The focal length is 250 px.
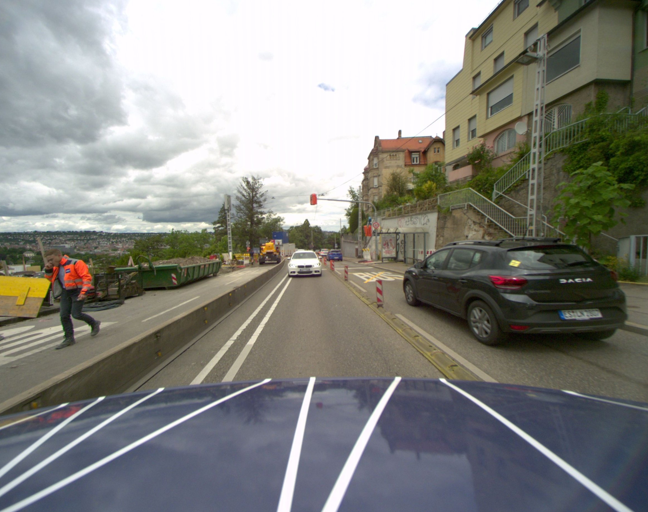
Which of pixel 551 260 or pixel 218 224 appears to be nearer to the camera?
pixel 551 260

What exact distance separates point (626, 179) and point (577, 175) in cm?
180

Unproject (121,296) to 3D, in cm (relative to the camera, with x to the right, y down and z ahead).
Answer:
(-691, 137, 830)

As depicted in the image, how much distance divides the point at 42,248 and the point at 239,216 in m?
40.9

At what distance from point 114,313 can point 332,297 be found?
21.4ft

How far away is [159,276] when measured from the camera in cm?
1012

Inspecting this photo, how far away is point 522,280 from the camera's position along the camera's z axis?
319 centimetres

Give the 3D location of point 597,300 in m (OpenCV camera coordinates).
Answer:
(2.64, 0.43, 2.58)

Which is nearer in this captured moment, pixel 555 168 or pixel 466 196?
pixel 555 168

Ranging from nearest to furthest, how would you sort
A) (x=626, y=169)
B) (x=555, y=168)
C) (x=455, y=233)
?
(x=626, y=169)
(x=555, y=168)
(x=455, y=233)

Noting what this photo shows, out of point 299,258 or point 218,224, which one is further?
point 218,224

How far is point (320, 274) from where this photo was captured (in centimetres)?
1566

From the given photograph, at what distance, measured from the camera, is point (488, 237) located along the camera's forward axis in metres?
13.0

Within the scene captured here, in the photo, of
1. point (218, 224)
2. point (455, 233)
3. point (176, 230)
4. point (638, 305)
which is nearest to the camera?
point (638, 305)

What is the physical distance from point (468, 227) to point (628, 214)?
5828mm

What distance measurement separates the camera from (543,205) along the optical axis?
1010 cm

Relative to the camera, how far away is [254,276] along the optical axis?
1599 centimetres

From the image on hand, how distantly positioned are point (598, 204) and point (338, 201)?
17.2 meters

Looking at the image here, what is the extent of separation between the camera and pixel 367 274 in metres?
15.0

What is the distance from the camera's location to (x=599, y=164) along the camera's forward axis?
32.2 feet

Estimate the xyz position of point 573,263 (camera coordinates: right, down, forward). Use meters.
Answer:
(2.78, 0.08, 2.96)

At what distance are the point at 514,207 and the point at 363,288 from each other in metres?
9.56

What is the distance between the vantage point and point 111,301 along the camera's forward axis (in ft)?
26.5
